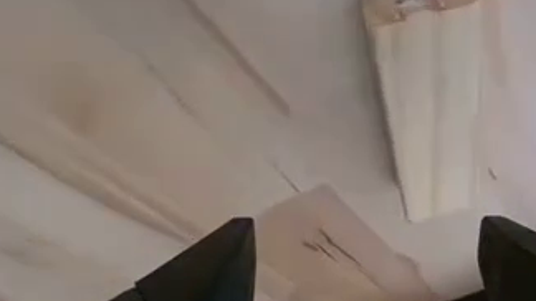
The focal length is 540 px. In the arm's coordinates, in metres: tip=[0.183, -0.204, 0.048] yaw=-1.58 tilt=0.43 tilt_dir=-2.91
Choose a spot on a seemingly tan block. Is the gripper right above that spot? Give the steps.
Seemingly tan block: at (429, 95)
Going straight down, the gripper lands at: (345, 81)
Error right in the image ≈ 0.019 m
Error up in the image ≈ 0.005 m (as if seen from straight overhead; perspective puts the point's pixel below the landing spot)
Image right, in the arm's axes = (cos(yaw), sin(yaw)) = (cos(-1.58), sin(-1.58)) = (-0.009, -1.000)
Image up, in the arm's axes = (-sin(yaw), cos(yaw)) = (1.000, -0.009)
Move = error right × image right + error up × image up = 0.019 × (-0.009, -1.000) + 0.005 × (1.000, -0.009) = (0.005, -0.019) m
New position = tip + move = (0.183, -0.204) + (0.005, -0.019) = (0.188, -0.223) m
Distance to move = √(0.005² + (-0.019)²) = 0.01965 m
Lined up (within 0.02 m)? 0.01965 < 0.02, so yes
